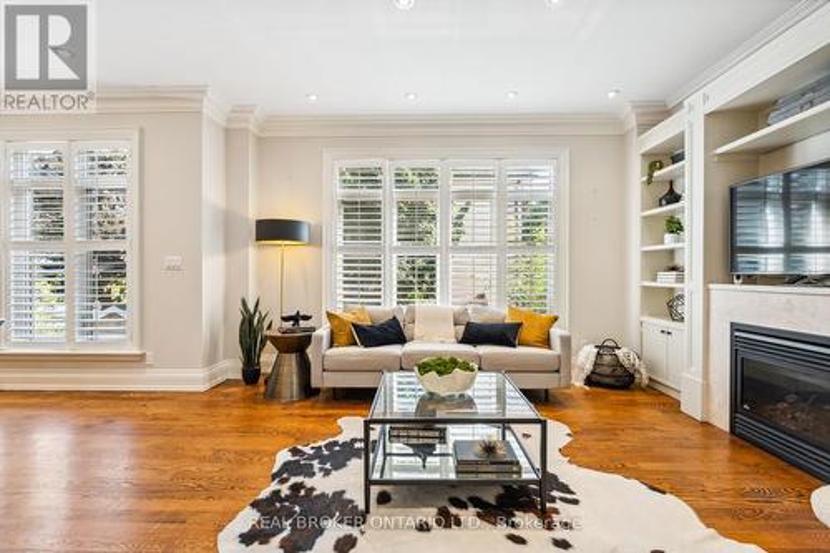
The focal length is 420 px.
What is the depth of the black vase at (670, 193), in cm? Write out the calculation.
Endpoints: (669, 180), (669, 205)
True span ≈ 24.1 cm
Apparent span = 205 - 180 = 25 px
Distance from the camera = focal length · true span / apparent span = 420 · 24.1 / 25 = 404.9 cm
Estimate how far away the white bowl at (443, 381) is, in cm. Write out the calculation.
Endpoints: (416, 373), (477, 373)
True span ≈ 34.8 cm
Apparent span = 477 - 416 = 61 px
Distance from the camera = focal length · true span / apparent span = 420 · 34.8 / 61 = 239.6 cm
